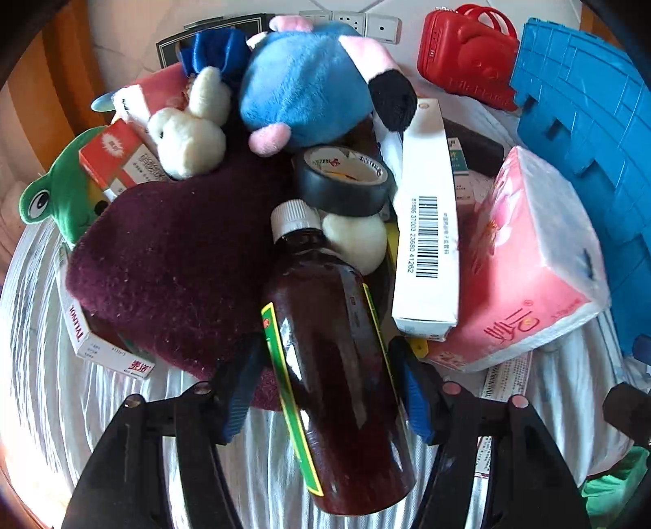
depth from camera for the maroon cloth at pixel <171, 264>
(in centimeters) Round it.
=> about 10 centimeters
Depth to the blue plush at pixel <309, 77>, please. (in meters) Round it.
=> about 0.10 meters
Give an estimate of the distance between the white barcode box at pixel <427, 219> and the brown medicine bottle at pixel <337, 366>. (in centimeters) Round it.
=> about 7 centimeters
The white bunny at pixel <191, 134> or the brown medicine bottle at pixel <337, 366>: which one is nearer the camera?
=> the brown medicine bottle
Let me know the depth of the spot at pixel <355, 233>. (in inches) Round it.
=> about 5 inches
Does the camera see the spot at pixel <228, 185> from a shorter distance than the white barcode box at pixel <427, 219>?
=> no
